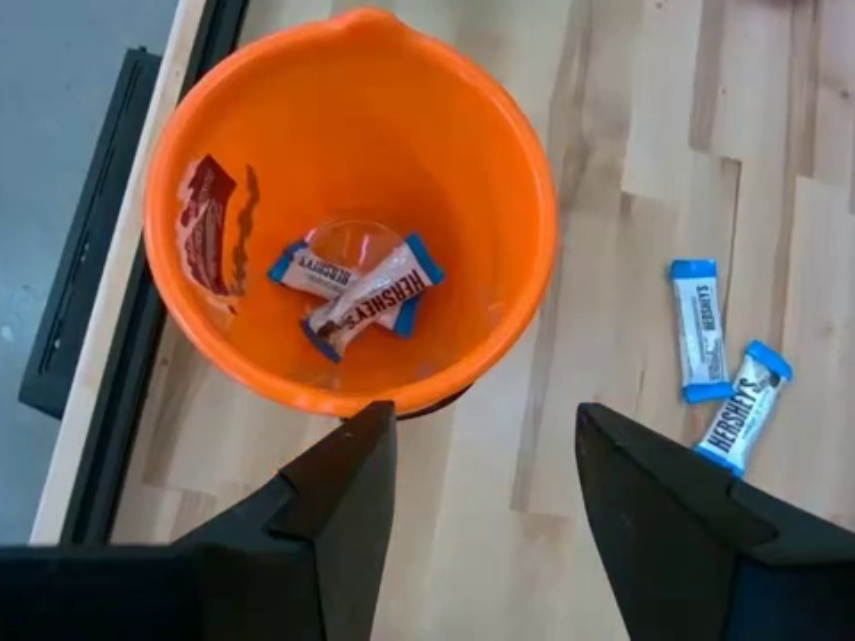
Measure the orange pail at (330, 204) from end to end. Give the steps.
Actual size ≈ 16.6 cm
Opposite edges: (179, 104), (520, 331)
Apparent size = √((520 - 179)² + (331 - 104)²) = 410 px
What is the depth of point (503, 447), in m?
0.36
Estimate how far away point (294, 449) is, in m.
0.35
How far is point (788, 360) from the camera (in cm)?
39.7
